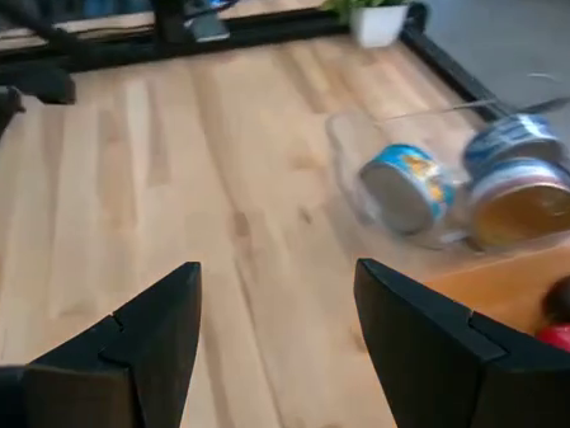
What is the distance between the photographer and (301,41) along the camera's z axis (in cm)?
69.0

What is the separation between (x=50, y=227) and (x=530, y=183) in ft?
1.486

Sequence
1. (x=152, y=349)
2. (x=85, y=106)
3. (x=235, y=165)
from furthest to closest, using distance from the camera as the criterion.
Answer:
(x=85, y=106) → (x=235, y=165) → (x=152, y=349)

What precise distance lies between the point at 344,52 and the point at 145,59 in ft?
1.037

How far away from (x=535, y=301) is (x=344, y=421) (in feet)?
0.634

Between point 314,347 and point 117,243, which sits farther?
point 117,243

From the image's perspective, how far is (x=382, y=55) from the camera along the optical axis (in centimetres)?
66.4

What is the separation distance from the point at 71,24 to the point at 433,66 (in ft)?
2.011

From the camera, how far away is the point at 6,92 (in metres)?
0.328

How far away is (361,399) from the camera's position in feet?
1.051

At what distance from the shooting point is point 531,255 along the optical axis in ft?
1.100

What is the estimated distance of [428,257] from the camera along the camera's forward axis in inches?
16.16

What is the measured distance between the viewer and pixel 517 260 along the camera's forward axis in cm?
33.4

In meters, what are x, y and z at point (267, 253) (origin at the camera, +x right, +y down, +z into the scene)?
(-0.018, 0.038, 0.404)

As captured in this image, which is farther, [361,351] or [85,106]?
[85,106]

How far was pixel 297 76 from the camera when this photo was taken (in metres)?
0.615

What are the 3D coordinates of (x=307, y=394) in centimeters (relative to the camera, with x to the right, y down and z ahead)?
(1.7, 13.9, 32.0)

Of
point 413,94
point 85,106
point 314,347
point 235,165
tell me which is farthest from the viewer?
point 413,94

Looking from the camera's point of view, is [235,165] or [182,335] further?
[235,165]

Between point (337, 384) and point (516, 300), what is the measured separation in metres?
0.172

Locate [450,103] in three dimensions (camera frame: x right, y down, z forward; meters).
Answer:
(0.223, -0.151, 0.582)

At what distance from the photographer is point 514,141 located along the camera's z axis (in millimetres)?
403

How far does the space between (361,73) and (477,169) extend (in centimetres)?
27.3
